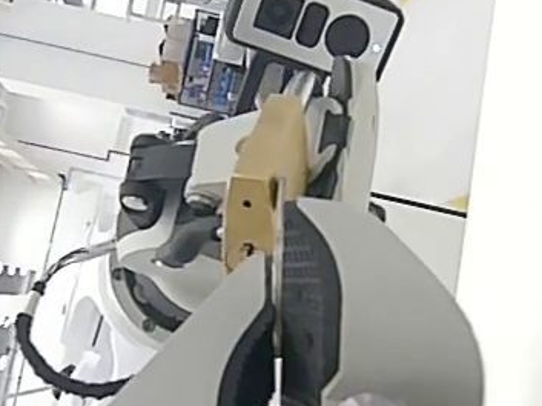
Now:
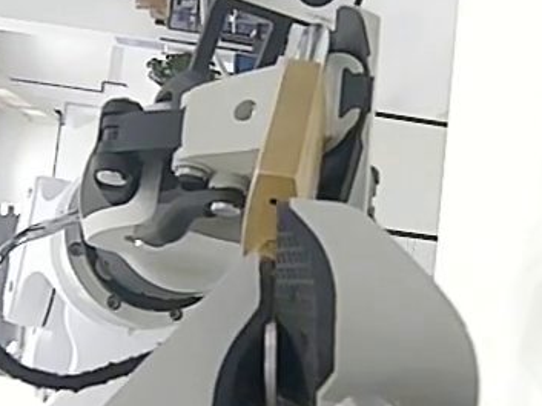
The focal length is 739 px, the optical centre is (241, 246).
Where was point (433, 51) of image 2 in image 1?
[435, 144]
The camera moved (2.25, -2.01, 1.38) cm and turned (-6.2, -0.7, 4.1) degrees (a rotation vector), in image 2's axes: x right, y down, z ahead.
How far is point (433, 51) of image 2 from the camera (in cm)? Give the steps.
Match in image 1: (435, 144)
Lens distortion: small
Without the rotation = (435, 144) rotated by (6.2, 0.7, -4.1) degrees = (438, 46)
Parallax in x = 438 − 433 = 5 px, too small to triangulate
Estimated depth ≈ 313.4 cm
